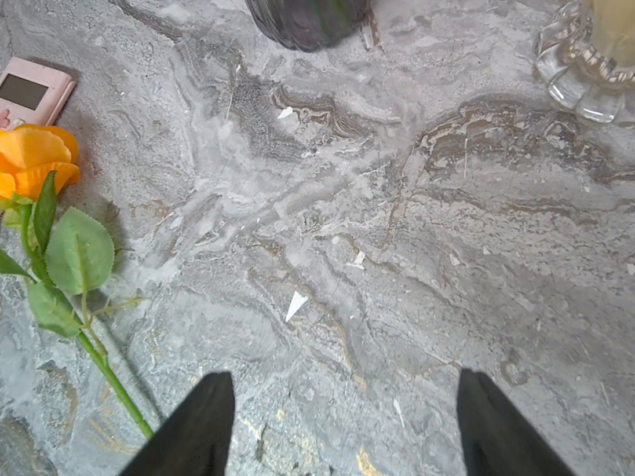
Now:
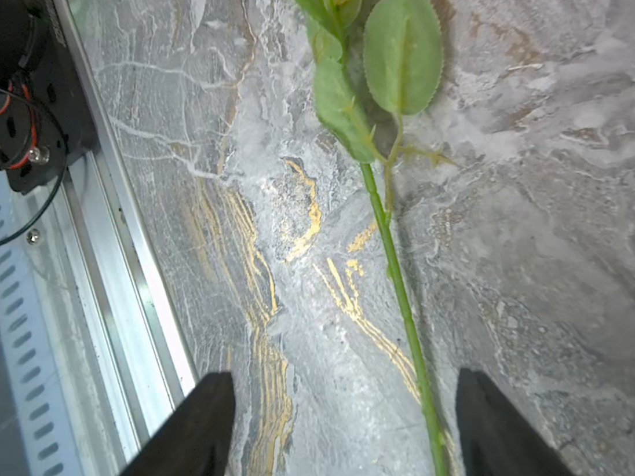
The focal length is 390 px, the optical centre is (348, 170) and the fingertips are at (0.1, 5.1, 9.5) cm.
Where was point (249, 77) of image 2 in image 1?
[1, 325]
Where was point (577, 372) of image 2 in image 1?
[252, 379]
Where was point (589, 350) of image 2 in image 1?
[252, 360]
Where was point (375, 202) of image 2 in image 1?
[96, 357]
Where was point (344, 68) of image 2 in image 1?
[46, 283]
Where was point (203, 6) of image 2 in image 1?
out of view
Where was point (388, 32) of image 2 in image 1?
[65, 247]
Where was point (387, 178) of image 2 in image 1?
[110, 333]
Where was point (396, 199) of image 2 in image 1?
[120, 344]
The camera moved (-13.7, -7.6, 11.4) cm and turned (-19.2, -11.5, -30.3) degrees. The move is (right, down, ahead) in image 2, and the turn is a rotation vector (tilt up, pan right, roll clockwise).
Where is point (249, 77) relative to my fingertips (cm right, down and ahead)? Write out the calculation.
In image 1: (1, 325)
Lens distortion: small
Corrected for the turn = (1, 325) rotated by (19.2, 11.5, 30.3) degrees = (125, 34)
Disparity in x = 125 - 249 = -124 px
Pixels from centre = 125 - 348 = -223 px
Depth = (focal length * move right - pixels from centre * move ahead) / disparity = (390 * (-13.7) - (-223) * 11.4) / (-124) = (-5343 - (-2542.2)) / (-124) = -2800.8 / (-124) = 22.6 cm
Right of the camera: about -5.7 cm
Down from the camera: about -5.1 cm
From the fingertips = (right, down, depth) - fingertips = (-5.7, -5.1, 22.6) - (0.1, 5.1, 9.5) = (-5.8, -10.2, 13.1) cm
Would the fingertips close on that exact spot? no
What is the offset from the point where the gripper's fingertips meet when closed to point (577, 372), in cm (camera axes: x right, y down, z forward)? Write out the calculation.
In image 1: (252, 379)
Lens distortion: small
Corrected for the turn = (252, 379) rotated by (19.2, 11.5, 30.3) degrees = (286, 185)
Disparity in x = 286 - 577 = -291 px
Pixels from centre = 286 - 348 = -62 px
Depth = (focal length * move right - pixels from centre * move ahead) / disparity = (390 * (-13.7) - (-62) * 11.4) / (-291) = (-5343 - (-706.8)) / (-291) = -4636.2 / (-291) = 15.9 cm
Right of the camera: about 9.4 cm
Down from the camera: about 7.7 cm
From the fingertips = (right, down, depth) - fingertips = (9.4, 7.7, 15.9) - (0.1, 5.1, 9.5) = (9.3, 2.6, 6.4) cm
Would the fingertips close on that exact spot? no
